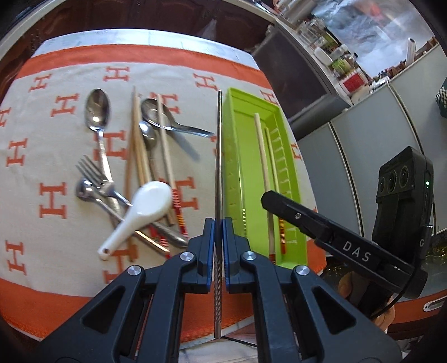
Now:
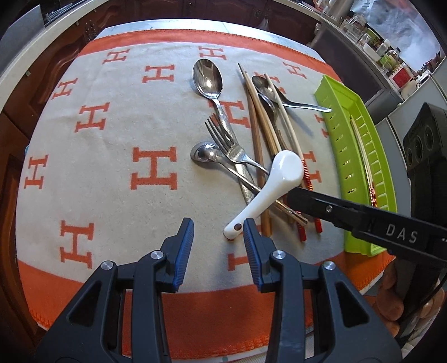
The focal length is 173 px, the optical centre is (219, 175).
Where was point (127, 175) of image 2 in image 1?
[37, 206]
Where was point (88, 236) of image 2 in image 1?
[21, 252]
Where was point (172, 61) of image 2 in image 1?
[79, 88]
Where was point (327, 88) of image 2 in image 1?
[228, 103]
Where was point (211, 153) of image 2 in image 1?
[87, 189]
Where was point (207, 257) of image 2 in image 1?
[89, 272]
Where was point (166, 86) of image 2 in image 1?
[67, 120]
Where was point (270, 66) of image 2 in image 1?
[174, 82]
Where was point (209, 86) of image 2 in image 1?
[95, 121]
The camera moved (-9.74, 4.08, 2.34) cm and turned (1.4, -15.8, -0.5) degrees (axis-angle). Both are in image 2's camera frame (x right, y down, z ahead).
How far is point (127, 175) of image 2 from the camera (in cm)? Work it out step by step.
Match in image 1: (37, 206)
Lens distortion: too large to triangulate
Estimated depth ~ 15.0 cm
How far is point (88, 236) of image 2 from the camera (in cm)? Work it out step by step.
Match in image 1: (21, 252)
Lens distortion: too large to triangulate
Estimated depth ~ 12.1 cm
